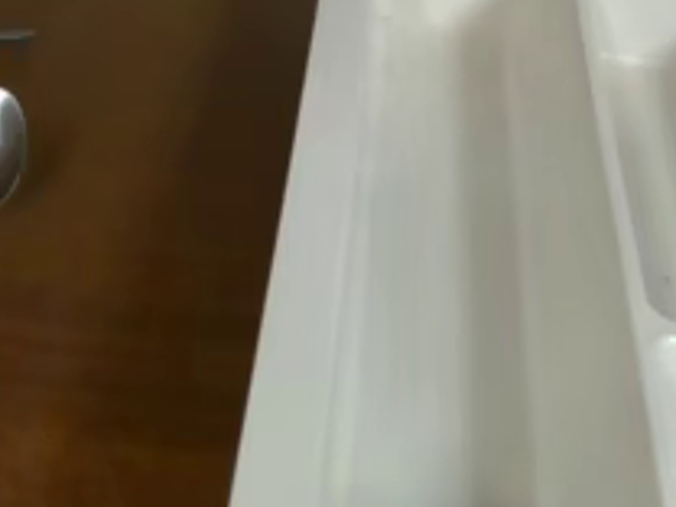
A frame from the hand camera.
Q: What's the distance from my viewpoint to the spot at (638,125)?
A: 0.404 metres
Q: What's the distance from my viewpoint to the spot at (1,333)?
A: 0.286 metres
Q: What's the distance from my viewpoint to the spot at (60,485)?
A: 0.257 metres
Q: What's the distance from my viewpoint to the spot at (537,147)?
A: 0.354 metres
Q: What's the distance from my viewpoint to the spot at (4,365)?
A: 0.278 metres
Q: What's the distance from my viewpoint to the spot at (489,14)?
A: 0.414 metres
